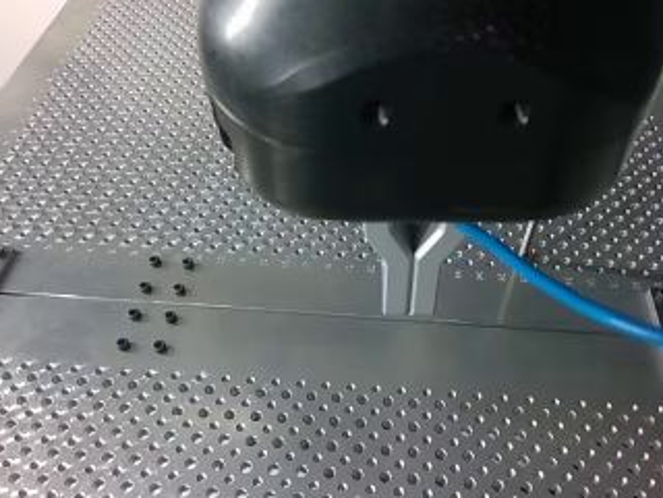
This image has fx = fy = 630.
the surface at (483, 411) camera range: 47.8 cm
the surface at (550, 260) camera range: 58.0 cm
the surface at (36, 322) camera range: 54.2 cm
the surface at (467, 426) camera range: 46.9 cm
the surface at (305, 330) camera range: 53.1 cm
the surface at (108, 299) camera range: 55.7 cm
